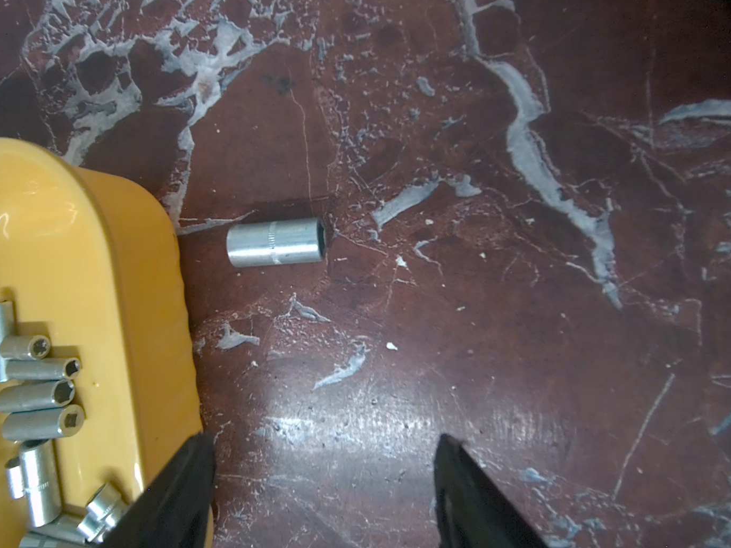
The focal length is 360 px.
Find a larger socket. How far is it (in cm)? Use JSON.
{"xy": [277, 241], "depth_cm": 16.9}
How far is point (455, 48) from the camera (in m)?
0.161
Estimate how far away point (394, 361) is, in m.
0.182
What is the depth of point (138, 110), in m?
0.199
